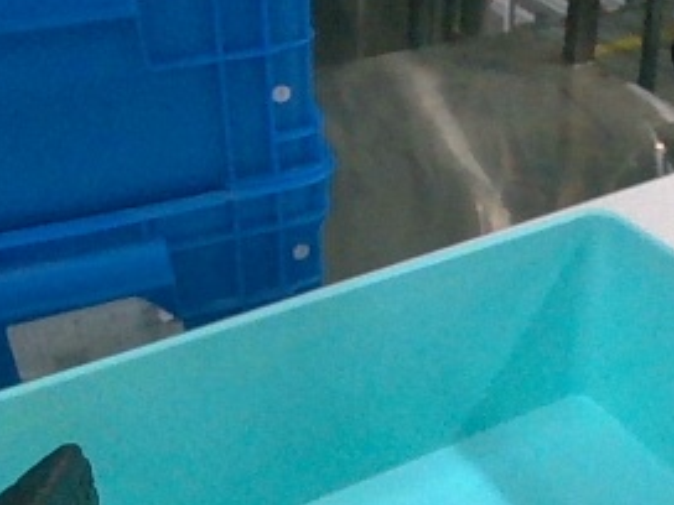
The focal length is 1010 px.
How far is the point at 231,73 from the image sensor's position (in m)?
0.557

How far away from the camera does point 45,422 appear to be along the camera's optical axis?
35.9cm

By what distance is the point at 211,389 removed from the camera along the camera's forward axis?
0.386 meters

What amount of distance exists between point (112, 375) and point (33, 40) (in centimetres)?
22.0

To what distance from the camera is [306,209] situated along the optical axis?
24.06 inches

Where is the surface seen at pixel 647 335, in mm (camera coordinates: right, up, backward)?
(136, -36, -429)

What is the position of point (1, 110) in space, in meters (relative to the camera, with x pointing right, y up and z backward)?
(-0.169, 0.072, -0.523)

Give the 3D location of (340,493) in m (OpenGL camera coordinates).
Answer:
(0.002, -0.105, -0.439)

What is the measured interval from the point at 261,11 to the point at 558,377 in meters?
0.250

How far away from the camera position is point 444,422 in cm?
45.2

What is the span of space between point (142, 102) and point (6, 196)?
3.42 inches

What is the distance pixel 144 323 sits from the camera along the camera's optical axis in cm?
59.8

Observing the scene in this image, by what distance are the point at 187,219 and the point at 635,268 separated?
0.266 meters

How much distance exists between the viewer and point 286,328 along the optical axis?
391 millimetres

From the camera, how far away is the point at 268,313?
385mm

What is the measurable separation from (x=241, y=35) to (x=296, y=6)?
1.36 inches

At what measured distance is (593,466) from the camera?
0.443 metres

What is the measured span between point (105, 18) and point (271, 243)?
0.555 ft
